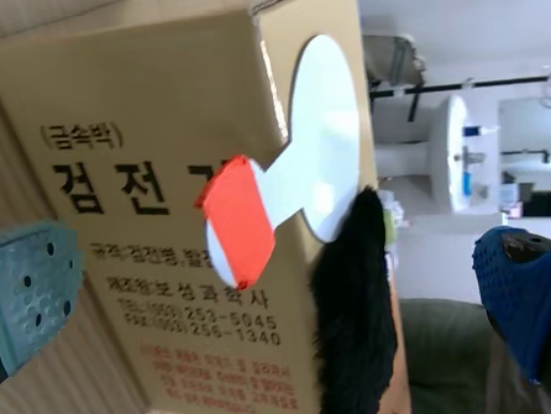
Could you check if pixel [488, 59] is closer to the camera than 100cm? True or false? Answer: False.
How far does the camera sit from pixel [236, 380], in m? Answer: Roughly 0.195m.
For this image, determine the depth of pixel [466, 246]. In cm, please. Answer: Roughly 215.4cm.
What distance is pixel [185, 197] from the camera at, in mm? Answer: Roughly 155mm.
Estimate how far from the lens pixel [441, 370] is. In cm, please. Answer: Roughly 99.8cm.
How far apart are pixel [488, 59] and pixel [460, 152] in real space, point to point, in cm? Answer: Roughly 45.8cm.
